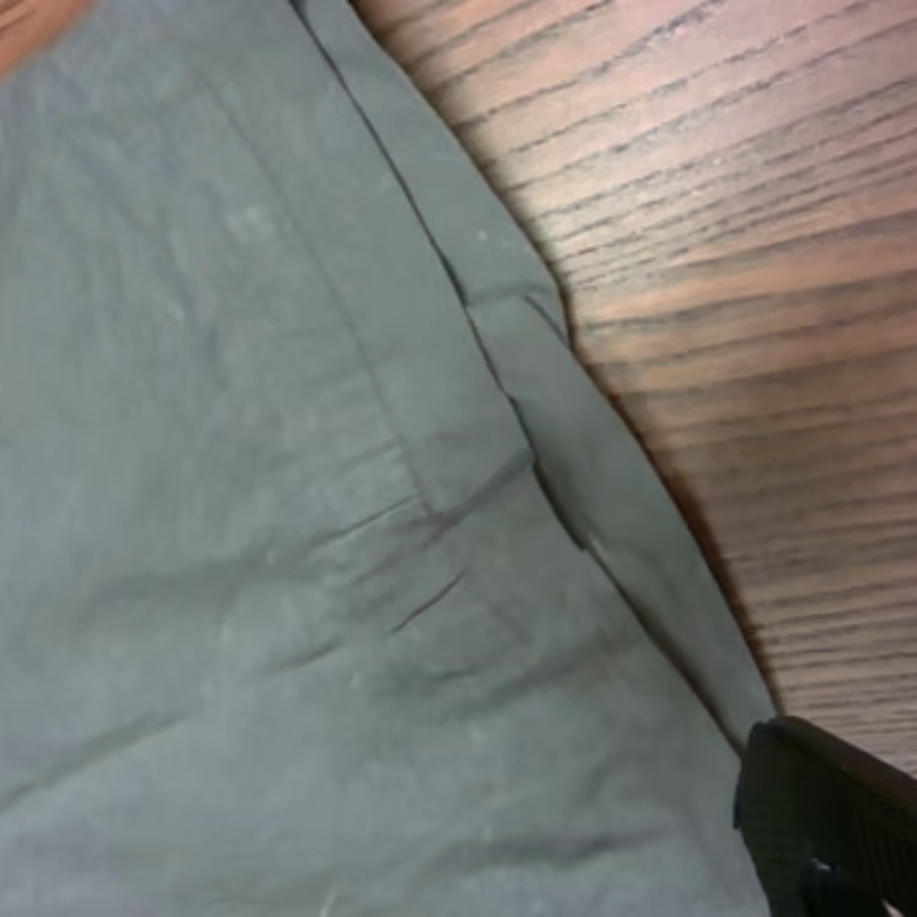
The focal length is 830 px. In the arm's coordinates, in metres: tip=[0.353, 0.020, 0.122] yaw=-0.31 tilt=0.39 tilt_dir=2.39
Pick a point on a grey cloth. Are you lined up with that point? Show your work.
Grey cloth: pixel (87, 475)
Where the gripper would land: (536, 463)
Error right in the image ≈ -0.145 m
Error up in the image ≈ -0.019 m
Image right, in the arm's axes = (cos(yaw), sin(yaw)) = (cos(-0.31), sin(-0.31)) = (0.952, -0.305)
Image up, in the arm's axes = (-sin(yaw), cos(yaw)) = (0.305, 0.952)
Move = error right × image right + error up × image up = -0.145 × (0.952, -0.305) + (-0.019) × (0.305, 0.952) = (-0.144, 0.026) m
Goal = tip + move = (0.353, 0.020) + (-0.144, 0.026) = (0.209, 0.046) m
Distance to move = √((-0.144)² + 0.026²) = 0.146 m
Lined up (within 0.02 m)? 0.146 ≥ 0.02, so no
